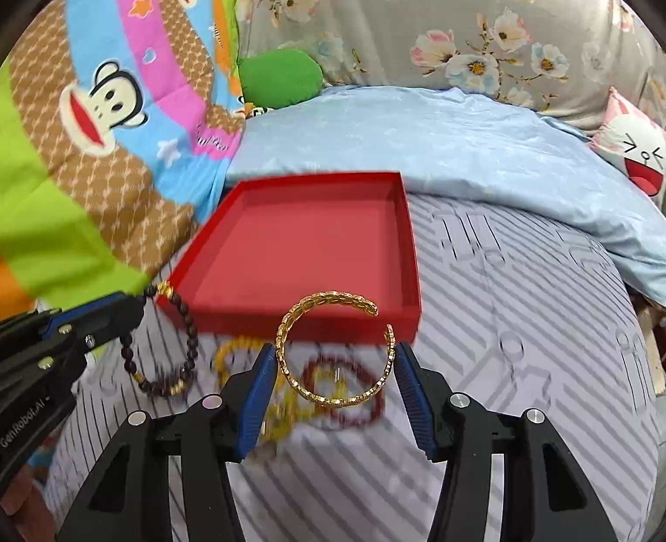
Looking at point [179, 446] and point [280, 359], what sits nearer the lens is point [179, 446].
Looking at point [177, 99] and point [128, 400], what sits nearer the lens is point [128, 400].
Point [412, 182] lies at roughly 37.8 centimeters from the camera.
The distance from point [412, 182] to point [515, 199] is 16.7 centimeters.
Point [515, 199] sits 33.3 centimeters from the camera.
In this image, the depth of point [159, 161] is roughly 38.0 centimeters.
